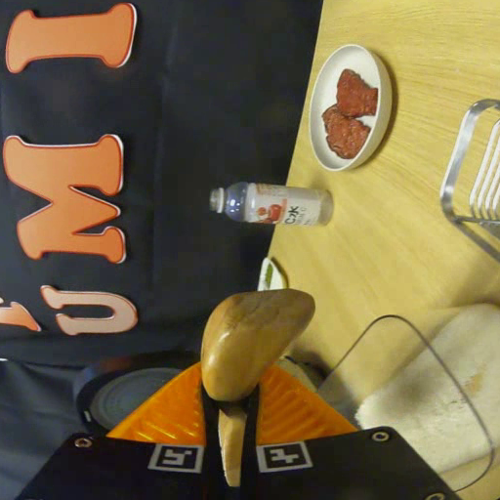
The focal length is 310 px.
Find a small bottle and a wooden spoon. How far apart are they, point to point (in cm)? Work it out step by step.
Small bottle: at (273, 205), depth ≈ 43.8 cm
Wooden spoon: at (249, 340), depth ≈ 9.5 cm
Difference in the image plane ≈ 8.8 cm
Depth difference = 43.8 − 9.5 = 34.3 cm
Distance = √(difference in the image plane² + depth difference²) = √(8.8² + 34.3²) = 35.4 cm
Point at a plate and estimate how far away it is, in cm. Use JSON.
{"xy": [326, 96], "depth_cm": 45.5}
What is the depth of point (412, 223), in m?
0.293
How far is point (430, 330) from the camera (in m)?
0.237
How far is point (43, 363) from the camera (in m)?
1.016
